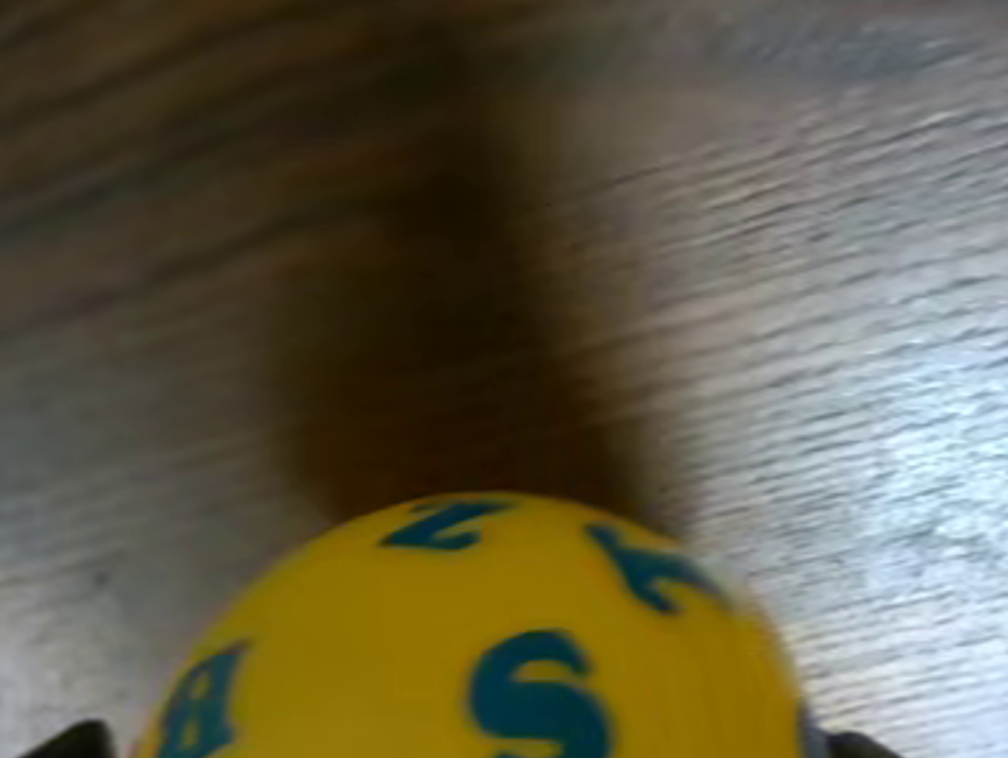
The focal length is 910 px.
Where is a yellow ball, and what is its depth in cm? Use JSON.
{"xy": [477, 748], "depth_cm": 6.8}
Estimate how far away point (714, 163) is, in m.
0.088
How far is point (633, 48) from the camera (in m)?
0.083
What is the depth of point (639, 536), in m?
0.087
